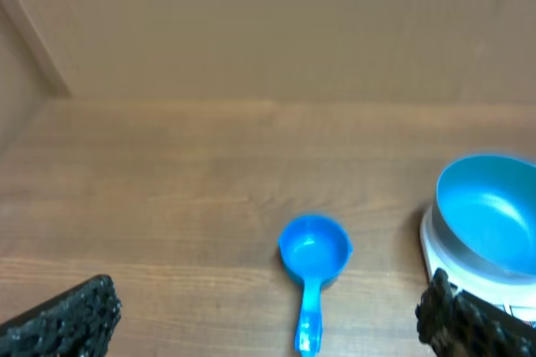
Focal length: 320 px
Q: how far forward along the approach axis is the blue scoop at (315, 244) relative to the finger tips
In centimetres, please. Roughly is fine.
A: 29 centimetres
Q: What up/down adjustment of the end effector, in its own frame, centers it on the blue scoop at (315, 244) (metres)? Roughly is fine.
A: 0.21 metres down
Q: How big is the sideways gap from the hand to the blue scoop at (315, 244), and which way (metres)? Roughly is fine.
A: 0.06 metres to the right
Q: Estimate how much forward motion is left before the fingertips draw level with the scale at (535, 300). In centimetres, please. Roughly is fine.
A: 20 centimetres
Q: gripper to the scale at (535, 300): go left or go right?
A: right
